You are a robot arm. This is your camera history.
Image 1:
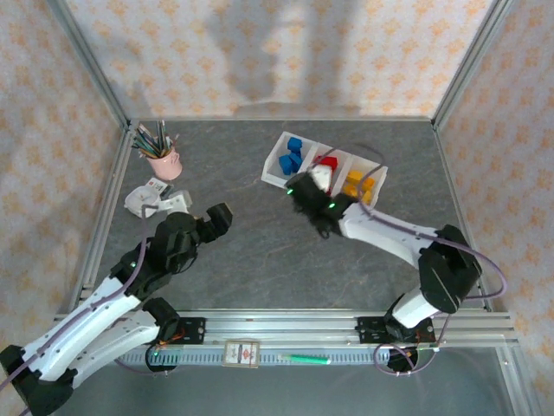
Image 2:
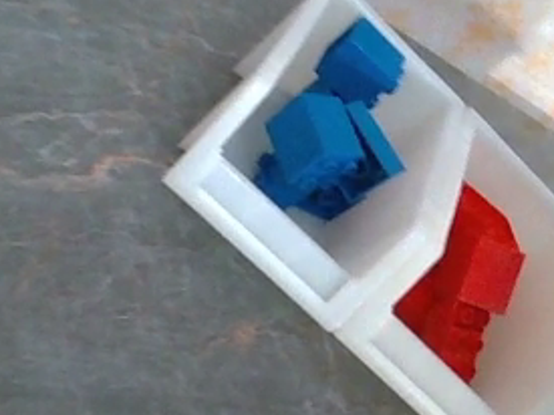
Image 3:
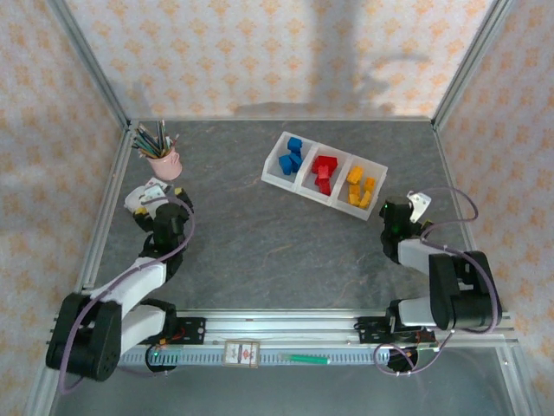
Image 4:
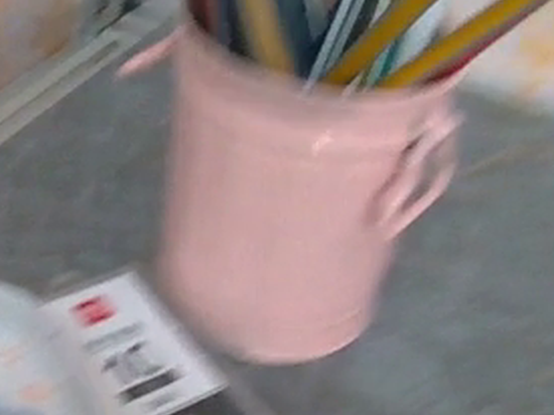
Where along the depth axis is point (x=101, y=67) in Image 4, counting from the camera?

Approximately 48.6 cm

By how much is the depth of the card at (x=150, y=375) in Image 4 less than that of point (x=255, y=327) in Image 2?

15.2 cm

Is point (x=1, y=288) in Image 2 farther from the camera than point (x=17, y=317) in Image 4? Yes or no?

Yes

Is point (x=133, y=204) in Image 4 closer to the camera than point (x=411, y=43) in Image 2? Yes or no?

Yes

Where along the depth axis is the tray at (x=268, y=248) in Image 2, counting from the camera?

Approximately 40.6 cm

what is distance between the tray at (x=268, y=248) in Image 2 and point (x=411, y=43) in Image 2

Approximately 36.9 cm

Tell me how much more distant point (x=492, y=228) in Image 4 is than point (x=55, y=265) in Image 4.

Approximately 7.4 cm

